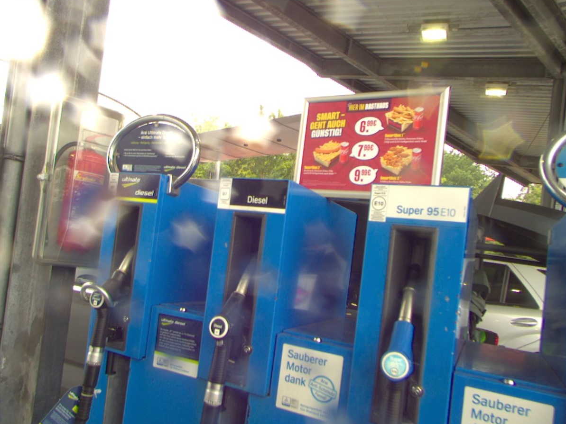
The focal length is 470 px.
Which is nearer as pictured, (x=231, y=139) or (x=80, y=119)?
(x=80, y=119)

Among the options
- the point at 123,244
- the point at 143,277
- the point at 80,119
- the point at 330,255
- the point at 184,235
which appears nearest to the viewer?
the point at 184,235

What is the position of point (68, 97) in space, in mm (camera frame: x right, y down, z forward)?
(-922, -476, 1934)

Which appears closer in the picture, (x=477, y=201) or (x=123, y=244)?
(x=477, y=201)

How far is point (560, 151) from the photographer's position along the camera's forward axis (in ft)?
26.2

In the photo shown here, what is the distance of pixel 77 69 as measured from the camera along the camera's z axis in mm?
1861

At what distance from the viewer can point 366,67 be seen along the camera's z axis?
1.44 metres

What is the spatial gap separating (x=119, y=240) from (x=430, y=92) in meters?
1.21

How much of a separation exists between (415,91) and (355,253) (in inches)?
22.1

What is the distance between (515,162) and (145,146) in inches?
603

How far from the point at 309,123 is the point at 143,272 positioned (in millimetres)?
1746

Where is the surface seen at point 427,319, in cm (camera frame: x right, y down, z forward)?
(66, 49, 226)

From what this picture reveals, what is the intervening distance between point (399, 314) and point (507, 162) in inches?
571

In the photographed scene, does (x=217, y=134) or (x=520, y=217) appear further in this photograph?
(x=217, y=134)

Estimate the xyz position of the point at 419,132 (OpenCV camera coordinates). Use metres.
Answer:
(0.38, -0.22, 1.41)

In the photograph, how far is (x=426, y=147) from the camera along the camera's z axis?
1418mm

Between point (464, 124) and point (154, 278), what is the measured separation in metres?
2.07

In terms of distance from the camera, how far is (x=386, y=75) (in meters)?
1.40

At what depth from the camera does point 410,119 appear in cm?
129

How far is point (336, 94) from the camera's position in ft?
4.91

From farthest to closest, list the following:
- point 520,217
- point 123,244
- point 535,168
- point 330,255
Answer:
point 535,168, point 520,217, point 123,244, point 330,255

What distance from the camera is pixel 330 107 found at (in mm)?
1357

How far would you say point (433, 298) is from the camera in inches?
89.2
